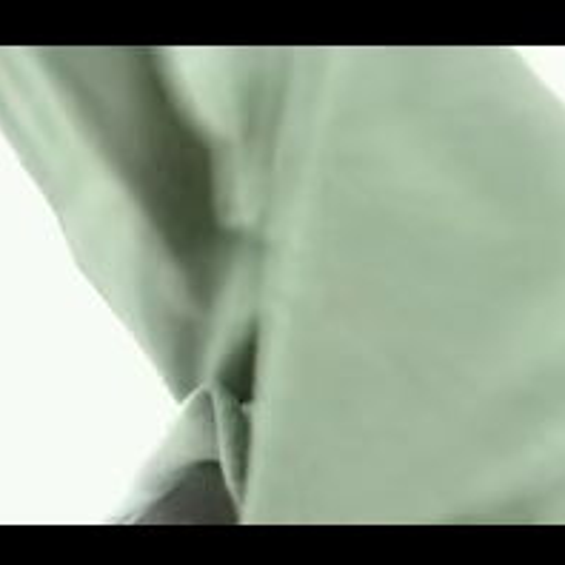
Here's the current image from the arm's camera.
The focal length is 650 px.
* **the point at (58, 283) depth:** 63.3 cm
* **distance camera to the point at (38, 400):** 61.9 cm
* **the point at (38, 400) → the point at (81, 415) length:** 6.9 cm
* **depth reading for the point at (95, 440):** 55.7 cm
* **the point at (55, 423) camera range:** 59.7 cm
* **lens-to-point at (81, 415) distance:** 57.7 cm
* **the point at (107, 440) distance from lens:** 54.9 cm
